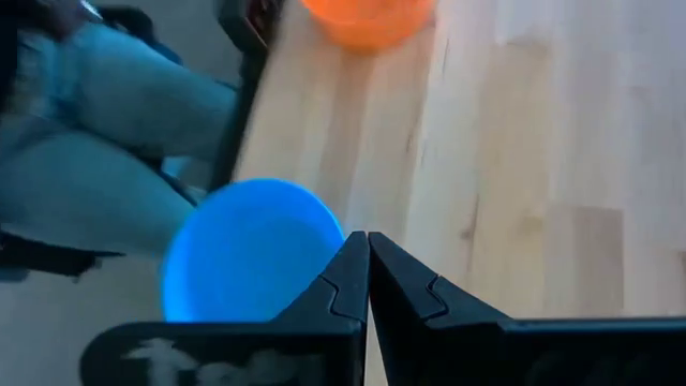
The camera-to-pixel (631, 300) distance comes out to 20.6 cm.
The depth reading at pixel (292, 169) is 27.6 cm.
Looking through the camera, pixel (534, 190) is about 23.5 cm away.
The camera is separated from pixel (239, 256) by 25.0 cm.
